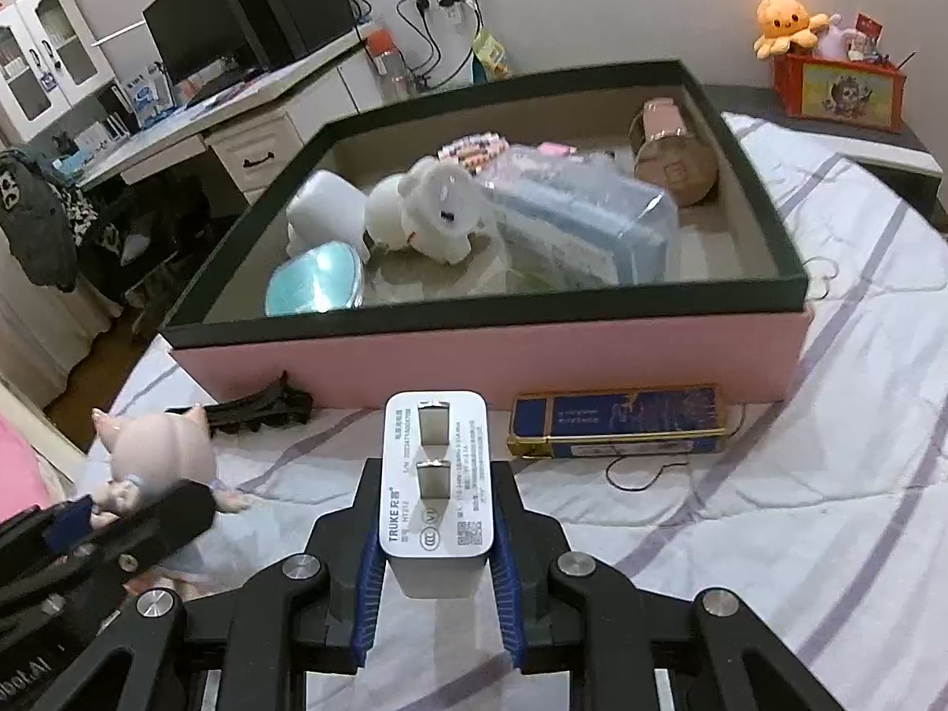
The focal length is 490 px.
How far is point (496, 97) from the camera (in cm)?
31.0
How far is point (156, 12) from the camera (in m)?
1.19
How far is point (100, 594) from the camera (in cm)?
9.4
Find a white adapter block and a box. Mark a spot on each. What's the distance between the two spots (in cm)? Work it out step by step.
White adapter block: pixel (436, 530), depth ≈ 9.2 cm
Box: pixel (729, 321), depth ≈ 12.9 cm
Offset in the image plane ≈ 10.1 cm
Depth offset = 12.9 − 9.2 = 3.7 cm
Distance = √(offset in the image plane² + depth offset²) = √(10.1² + 3.7²) = 10.8 cm
